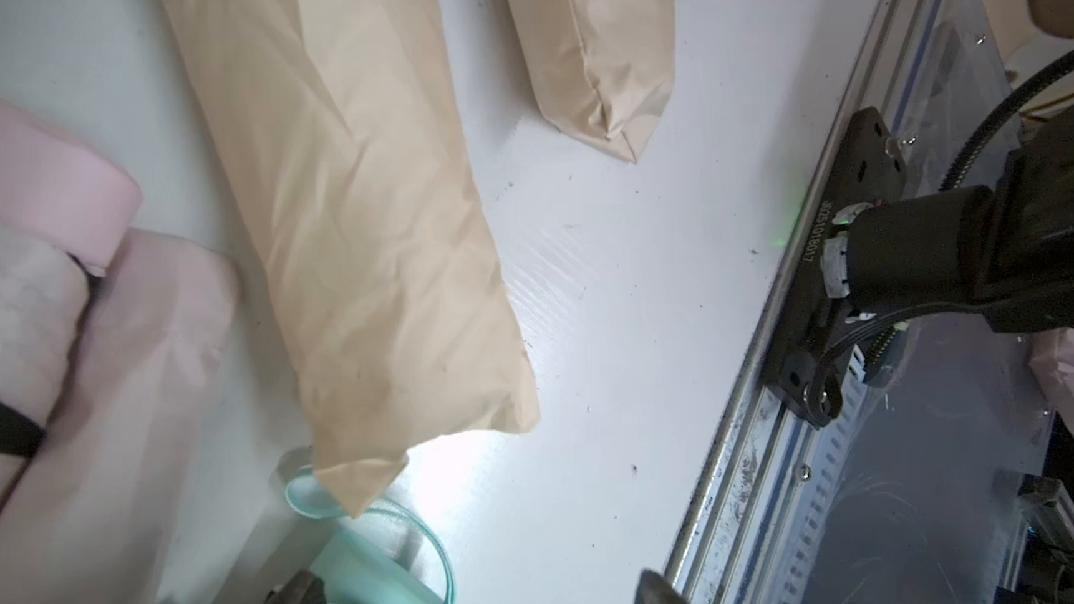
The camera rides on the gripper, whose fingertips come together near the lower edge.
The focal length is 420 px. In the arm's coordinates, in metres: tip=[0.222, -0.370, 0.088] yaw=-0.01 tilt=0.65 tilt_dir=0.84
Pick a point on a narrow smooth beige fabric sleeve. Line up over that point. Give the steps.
Narrow smooth beige fabric sleeve: pixel (316, 66)
Going straight down, the gripper lands at: (395, 500)
Offset right in the picture ≈ -0.032 m
Offset up in the picture ≈ 0.116 m
Picture right, in the arm's axes = (cos(yaw), sin(yaw)) = (cos(-0.01), sin(-0.01)) = (1.000, -0.010)
Picture up, in the arm's axes = (-sin(yaw), cos(yaw)) = (0.010, 1.000)
Move = offset right × picture right + offset up × picture up = -0.032 × (1.000, -0.010) + 0.116 × (0.010, 1.000) = (-0.031, 0.116) m
New position = tip + move = (0.222, -0.370) + (-0.031, 0.116) = (0.191, -0.254) m
Length of the move = √((-0.031)² + 0.116²) = 0.120 m
Lined up already (within 0.02 m)? 0.120 ≥ 0.02, so no
